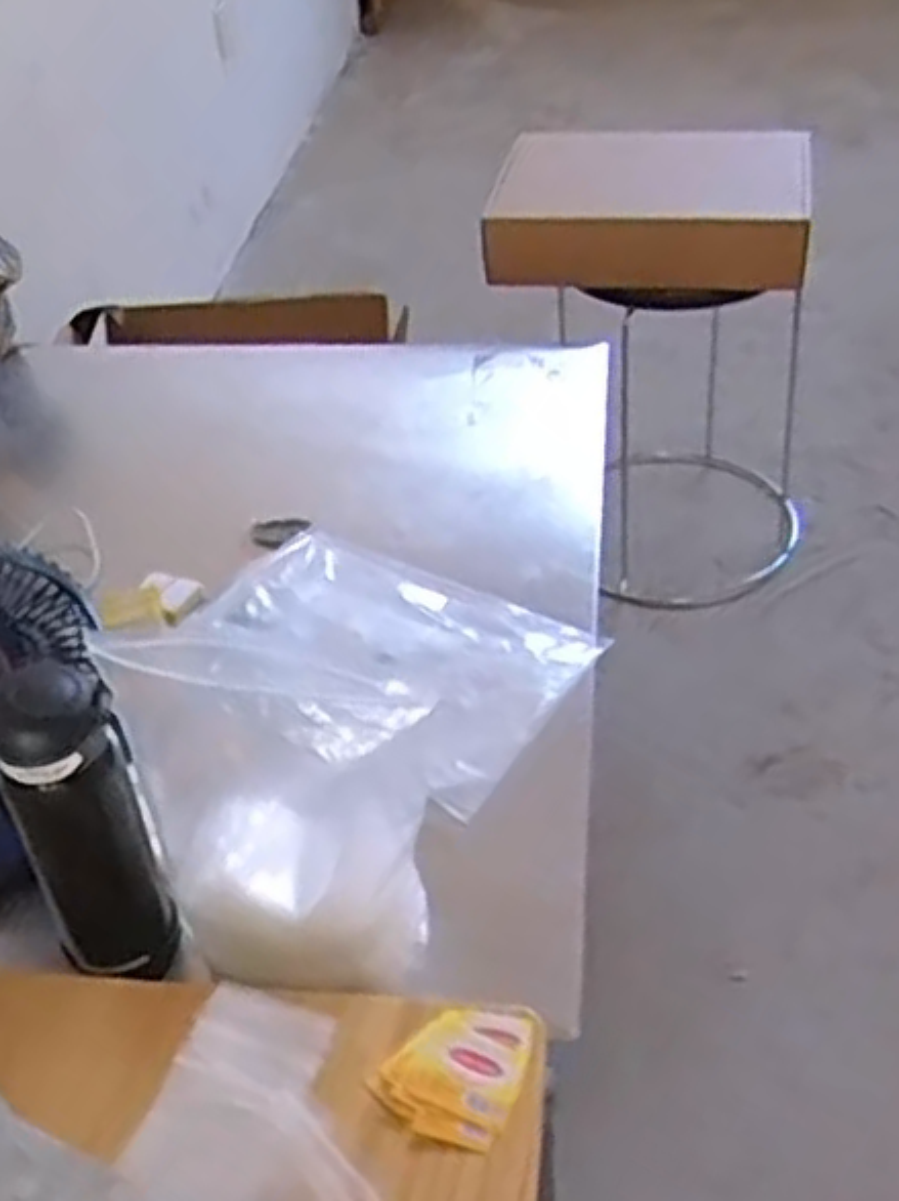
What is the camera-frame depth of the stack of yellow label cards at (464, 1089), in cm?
64.3
